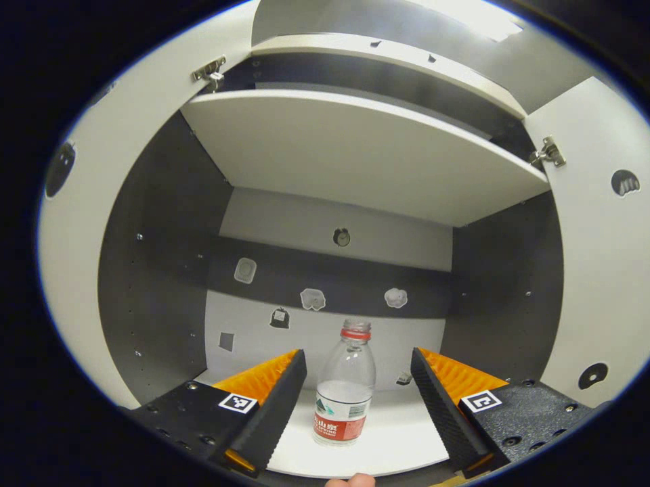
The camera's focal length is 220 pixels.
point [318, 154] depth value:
255mm
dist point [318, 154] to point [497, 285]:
341mm
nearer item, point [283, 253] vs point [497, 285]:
Point [497, 285]
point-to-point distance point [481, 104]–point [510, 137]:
84mm
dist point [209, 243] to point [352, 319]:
296mm
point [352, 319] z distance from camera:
367mm
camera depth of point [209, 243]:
342mm
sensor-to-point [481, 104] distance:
205mm
